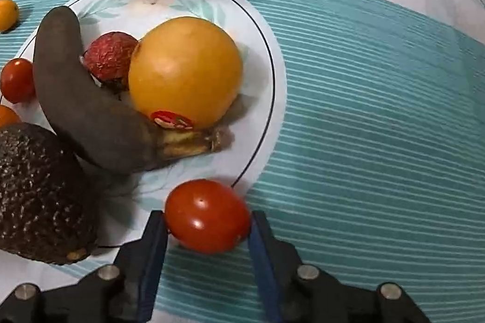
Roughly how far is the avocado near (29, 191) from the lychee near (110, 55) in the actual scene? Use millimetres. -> About 81 millimetres.
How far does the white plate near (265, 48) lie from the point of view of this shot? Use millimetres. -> About 159 millimetres.
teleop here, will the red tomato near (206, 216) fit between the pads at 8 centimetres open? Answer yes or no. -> Yes.
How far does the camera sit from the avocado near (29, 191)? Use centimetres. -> About 9.1 centimetres.
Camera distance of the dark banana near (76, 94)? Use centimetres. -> About 12.6 centimetres.
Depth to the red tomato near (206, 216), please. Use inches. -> About 4.1 inches.
